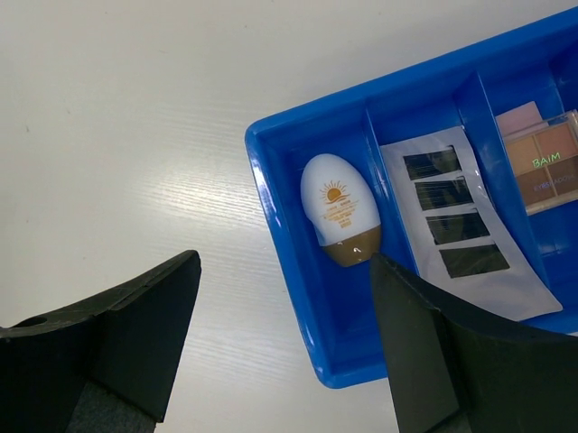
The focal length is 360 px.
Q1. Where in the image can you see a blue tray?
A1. (262, 171)

